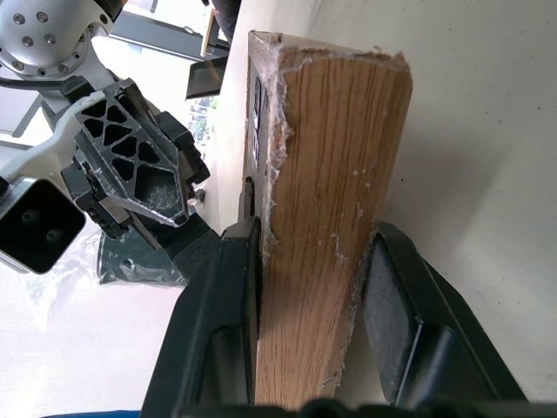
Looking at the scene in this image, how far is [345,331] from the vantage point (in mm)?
99

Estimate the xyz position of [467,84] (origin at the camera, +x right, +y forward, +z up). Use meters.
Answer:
(0.048, 0.087, 0.032)

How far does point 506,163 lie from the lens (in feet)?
0.254

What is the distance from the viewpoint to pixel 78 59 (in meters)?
0.208

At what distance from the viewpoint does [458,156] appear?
86 millimetres

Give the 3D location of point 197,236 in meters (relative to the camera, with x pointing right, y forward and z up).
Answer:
(-0.040, 0.170, -0.013)

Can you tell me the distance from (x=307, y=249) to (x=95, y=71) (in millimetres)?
204

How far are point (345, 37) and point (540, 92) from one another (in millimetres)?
112

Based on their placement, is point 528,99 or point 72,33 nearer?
point 528,99

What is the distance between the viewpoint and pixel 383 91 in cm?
6.9

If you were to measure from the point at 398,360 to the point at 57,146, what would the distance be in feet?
0.548

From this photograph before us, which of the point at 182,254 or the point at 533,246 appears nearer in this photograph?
the point at 533,246

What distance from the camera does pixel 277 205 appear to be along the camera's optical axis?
7.5cm

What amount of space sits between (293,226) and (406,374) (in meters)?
0.038

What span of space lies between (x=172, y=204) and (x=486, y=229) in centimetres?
9.3

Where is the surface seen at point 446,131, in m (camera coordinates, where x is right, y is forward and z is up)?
(0.044, 0.090, 0.021)

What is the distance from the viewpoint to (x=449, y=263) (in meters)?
0.083

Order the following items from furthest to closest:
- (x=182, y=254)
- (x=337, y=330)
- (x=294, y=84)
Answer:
(x=182, y=254) → (x=337, y=330) → (x=294, y=84)

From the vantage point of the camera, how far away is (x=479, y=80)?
0.084 m

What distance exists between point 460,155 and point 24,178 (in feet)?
0.549

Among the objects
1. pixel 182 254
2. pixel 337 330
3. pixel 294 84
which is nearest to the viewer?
pixel 294 84

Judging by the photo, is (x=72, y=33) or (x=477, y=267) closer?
(x=477, y=267)

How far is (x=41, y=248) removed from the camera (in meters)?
0.149
